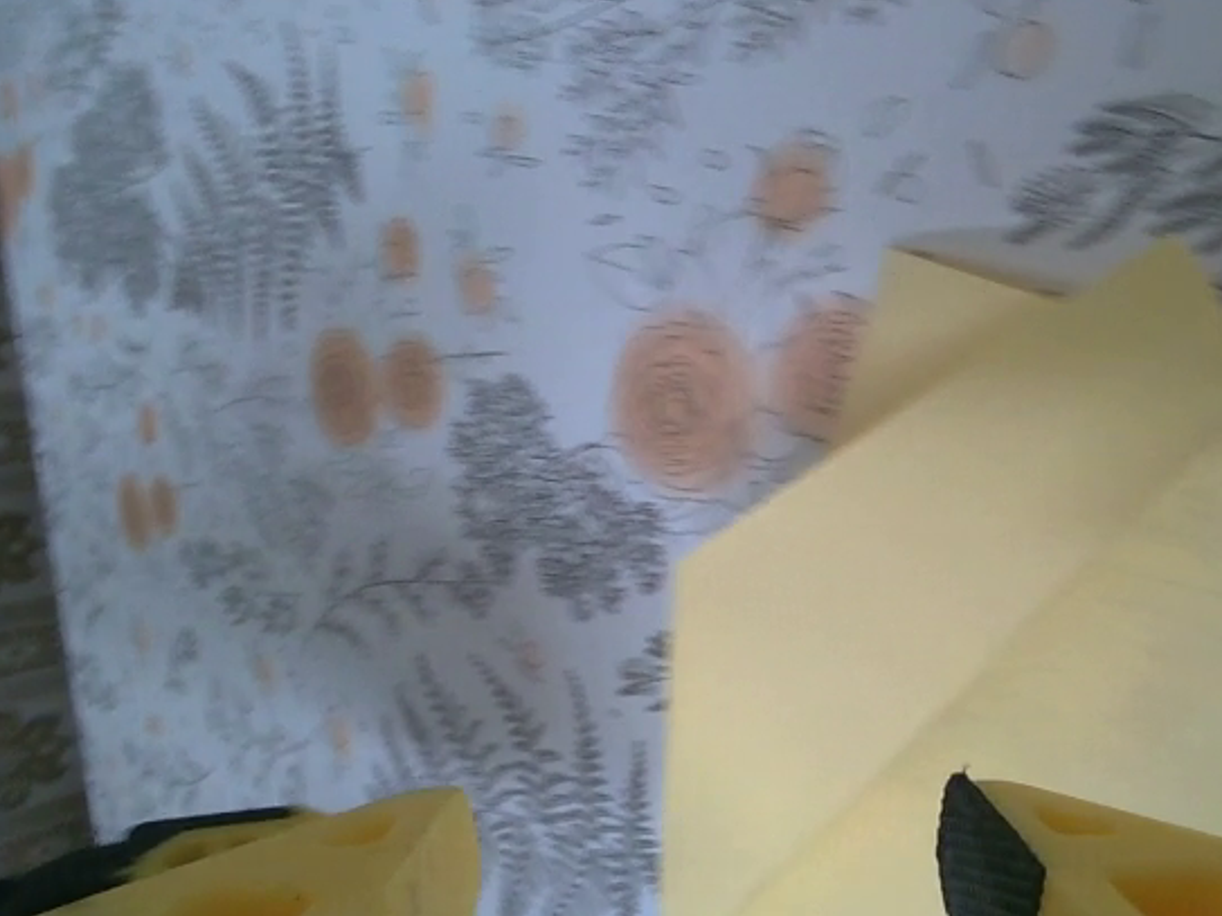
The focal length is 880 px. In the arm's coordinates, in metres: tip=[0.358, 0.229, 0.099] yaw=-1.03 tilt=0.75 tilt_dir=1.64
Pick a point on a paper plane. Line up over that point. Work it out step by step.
Paper plane: at (1038, 622)
Spot straight below the gripper: (1006, 639)
Gap right in the picture ≈ 0.004 m
Gap up in the picture ≈ 0.003 m
Picture right, in the arm's axes = (cos(yaw), sin(yaw)) = (cos(-1.03), sin(-1.03)) = (0.515, -0.857)
Picture up, in the arm's axes = (-sin(yaw), cos(yaw)) = (0.857, 0.515)
Move = gap right × picture right + gap up × picture up = 0.004 × (0.515, -0.857) + 0.003 × (0.857, 0.515) = (0.005, -0.002) m
New position = tip + move = (0.358, 0.229) + (0.005, -0.002) = (0.363, 0.227) m
Distance to move = √(0.005² + (-0.002)²) = 0.005 m
Lined up to begin with (within 0.02 m)? 0.005 < 0.02, so yes
